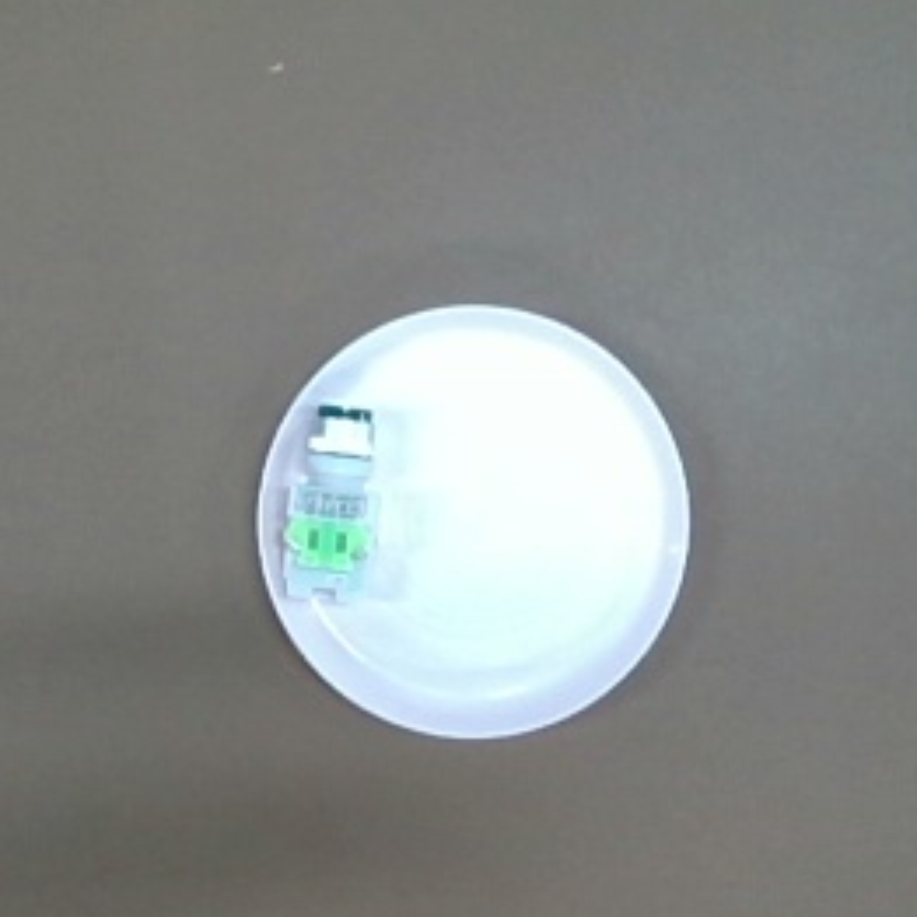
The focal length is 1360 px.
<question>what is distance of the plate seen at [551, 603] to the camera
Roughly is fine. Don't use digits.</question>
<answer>Sixty centimetres.</answer>
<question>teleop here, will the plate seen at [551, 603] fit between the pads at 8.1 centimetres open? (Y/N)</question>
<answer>N.</answer>
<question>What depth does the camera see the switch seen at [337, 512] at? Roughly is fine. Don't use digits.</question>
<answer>Fifty-seven centimetres.</answer>
